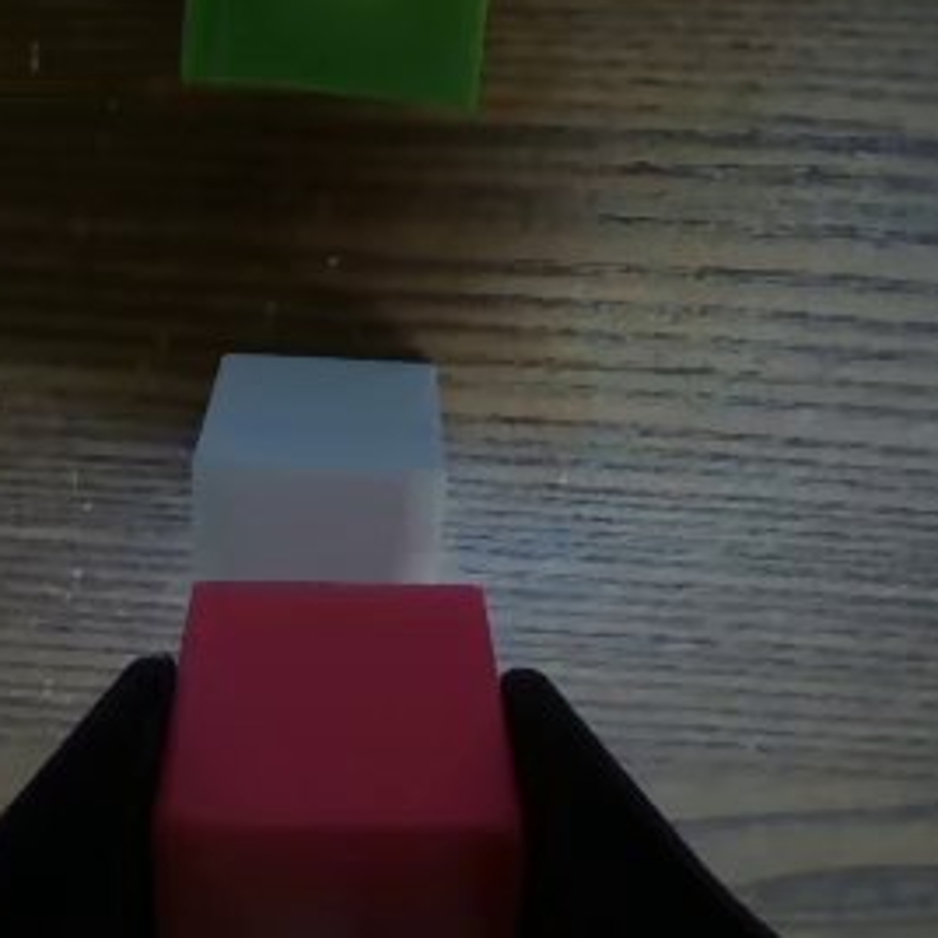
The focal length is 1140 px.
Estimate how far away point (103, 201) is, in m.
0.13
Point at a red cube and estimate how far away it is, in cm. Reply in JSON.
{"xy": [334, 824], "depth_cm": 7.8}
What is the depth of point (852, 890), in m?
0.16
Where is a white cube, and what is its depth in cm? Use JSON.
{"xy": [320, 467], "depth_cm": 11.6}
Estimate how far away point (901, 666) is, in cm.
14.9
